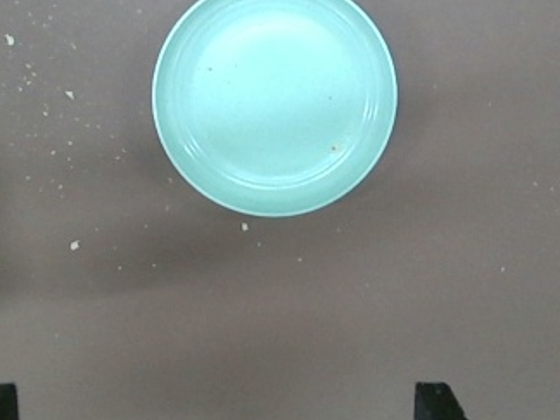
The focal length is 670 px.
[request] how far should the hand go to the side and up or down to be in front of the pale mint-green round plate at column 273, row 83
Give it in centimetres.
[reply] right 2.0 cm, up 7.7 cm
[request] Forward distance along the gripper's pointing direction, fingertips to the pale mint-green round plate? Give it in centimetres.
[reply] roughly 40.5 cm
